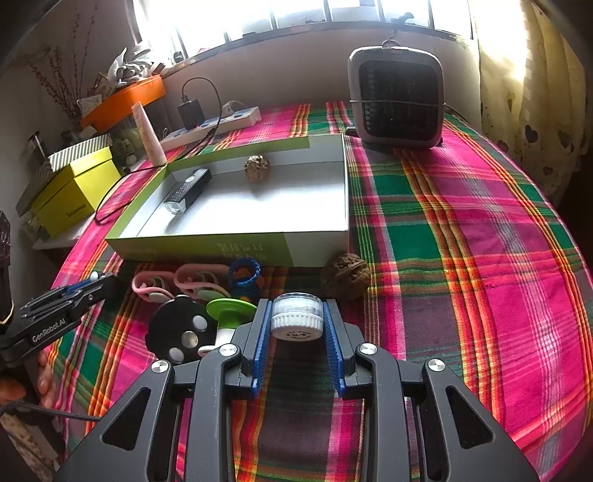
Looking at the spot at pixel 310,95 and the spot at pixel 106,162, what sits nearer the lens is the spot at pixel 106,162.
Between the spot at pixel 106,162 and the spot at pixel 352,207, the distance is 22.2 inches.
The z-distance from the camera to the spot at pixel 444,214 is 6.5 inches.
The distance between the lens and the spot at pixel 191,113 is 16.0 inches.
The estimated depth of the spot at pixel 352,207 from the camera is 7.5 inches.
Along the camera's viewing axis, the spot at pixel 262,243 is 5.7 inches out.
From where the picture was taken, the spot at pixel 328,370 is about 4.4 inches away.
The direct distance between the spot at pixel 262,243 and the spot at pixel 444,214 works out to 6.0 inches.
